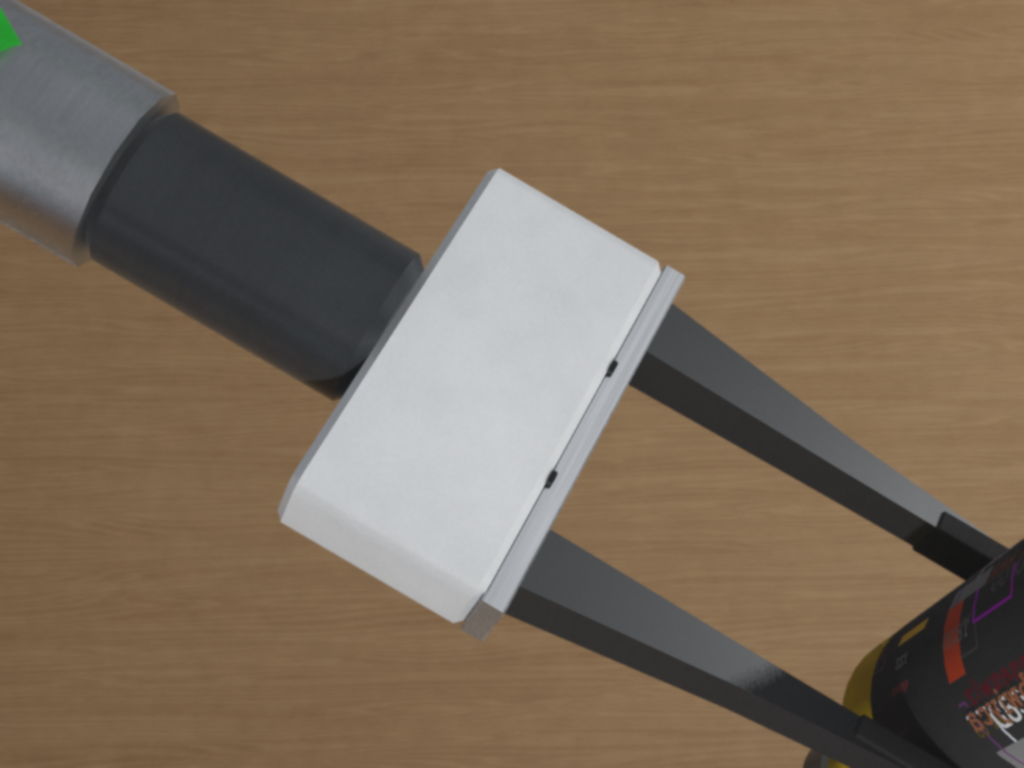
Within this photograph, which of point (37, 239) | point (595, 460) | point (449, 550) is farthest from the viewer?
point (595, 460)

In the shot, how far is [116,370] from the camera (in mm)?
1714

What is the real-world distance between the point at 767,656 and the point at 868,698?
1178 millimetres

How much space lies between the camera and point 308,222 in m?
0.42

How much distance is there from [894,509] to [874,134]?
1.44 m

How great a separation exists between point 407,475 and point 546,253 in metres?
0.07

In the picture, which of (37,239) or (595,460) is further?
(595,460)

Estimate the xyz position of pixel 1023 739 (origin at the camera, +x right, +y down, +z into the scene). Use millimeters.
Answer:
(109, 76, 391)

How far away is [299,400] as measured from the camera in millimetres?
1702

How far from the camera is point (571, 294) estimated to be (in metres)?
0.43

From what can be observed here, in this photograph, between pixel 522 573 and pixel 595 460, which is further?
pixel 595 460

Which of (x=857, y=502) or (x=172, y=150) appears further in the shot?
(x=857, y=502)

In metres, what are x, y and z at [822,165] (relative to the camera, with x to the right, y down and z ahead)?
(0.308, -0.217, 1.818)

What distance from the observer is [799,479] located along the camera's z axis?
45.2 centimetres

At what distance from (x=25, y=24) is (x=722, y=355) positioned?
0.593 feet

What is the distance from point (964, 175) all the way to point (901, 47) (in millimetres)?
161

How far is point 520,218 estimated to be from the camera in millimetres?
441

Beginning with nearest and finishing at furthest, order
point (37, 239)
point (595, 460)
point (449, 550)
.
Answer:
1. point (449, 550)
2. point (37, 239)
3. point (595, 460)

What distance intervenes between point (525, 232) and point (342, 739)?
118.6 centimetres

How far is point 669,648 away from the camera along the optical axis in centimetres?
40.7

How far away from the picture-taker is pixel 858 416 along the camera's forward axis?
1701 mm

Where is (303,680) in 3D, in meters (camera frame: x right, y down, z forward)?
(-0.181, 0.257, 1.588)

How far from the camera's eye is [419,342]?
1.373 feet
